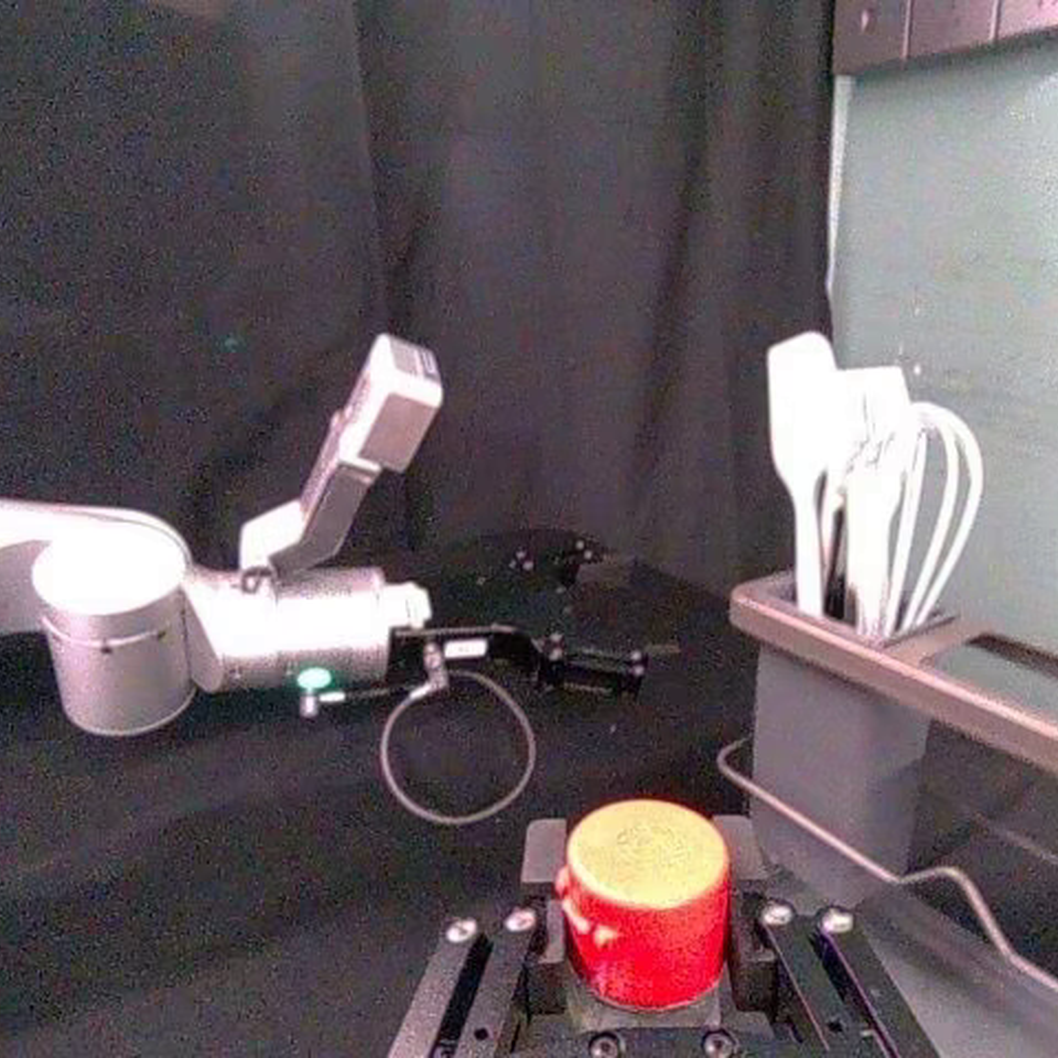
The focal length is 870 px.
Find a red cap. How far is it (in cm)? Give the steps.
Location: (646, 902)
Edge pixels: (643, 801), (643, 1008)
Span in the image = 1008 - 801 = 207 px
Physical span ≈ 2.7 cm
Depth = focal length × physical span / span in the image = 870 × 2.7 / 207 = 11.3 cm
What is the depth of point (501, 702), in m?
0.591
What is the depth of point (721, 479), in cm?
102.1
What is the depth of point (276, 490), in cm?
80.7
